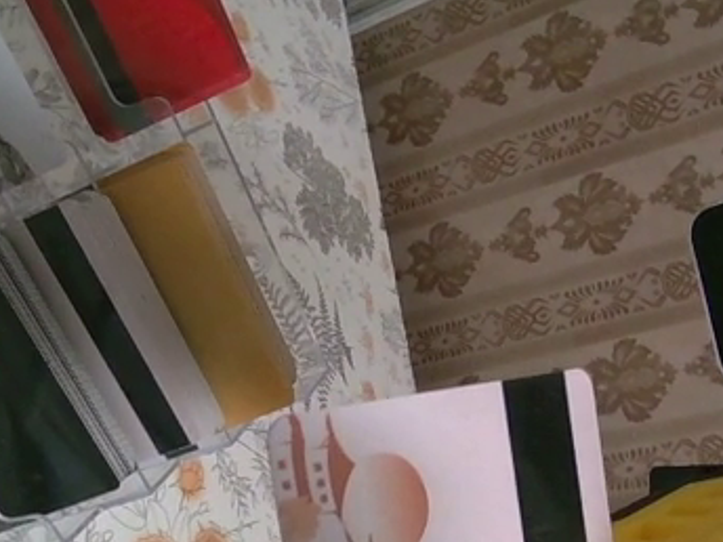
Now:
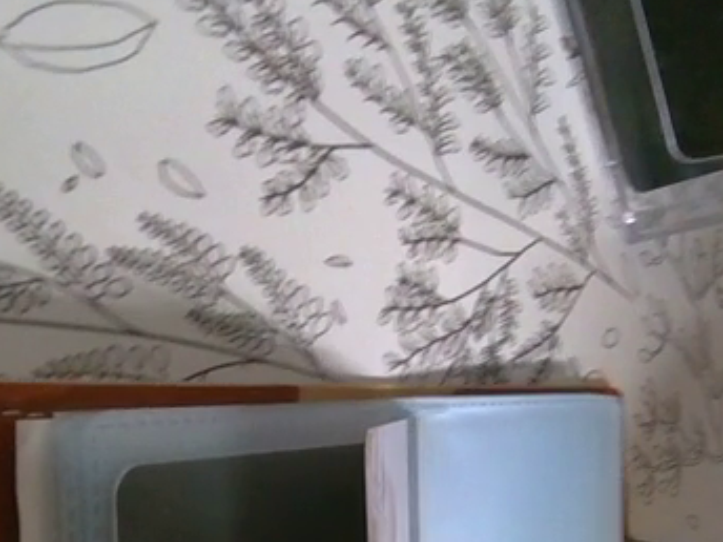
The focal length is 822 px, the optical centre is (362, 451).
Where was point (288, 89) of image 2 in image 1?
out of view
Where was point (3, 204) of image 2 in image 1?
out of view
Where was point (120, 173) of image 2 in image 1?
out of view
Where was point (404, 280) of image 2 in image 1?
out of view
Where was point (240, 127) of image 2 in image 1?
out of view
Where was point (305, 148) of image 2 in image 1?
out of view
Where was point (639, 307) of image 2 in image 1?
out of view
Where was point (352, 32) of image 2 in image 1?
out of view
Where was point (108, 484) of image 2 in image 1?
out of view
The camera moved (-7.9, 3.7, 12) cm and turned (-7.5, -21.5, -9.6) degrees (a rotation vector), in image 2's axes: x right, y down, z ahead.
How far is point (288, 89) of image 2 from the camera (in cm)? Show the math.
Same point in image 1: out of view, so can't triangulate
Depth by eye ≈ 12.3 cm
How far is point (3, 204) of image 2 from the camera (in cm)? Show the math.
Same point in image 1: out of view, so can't triangulate
Depth by eye ≈ 9.6 cm
